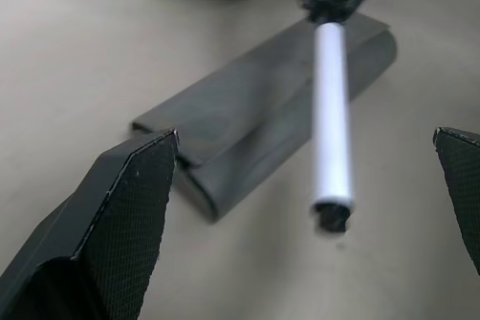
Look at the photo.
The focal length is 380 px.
the marker camera range: 5 in.
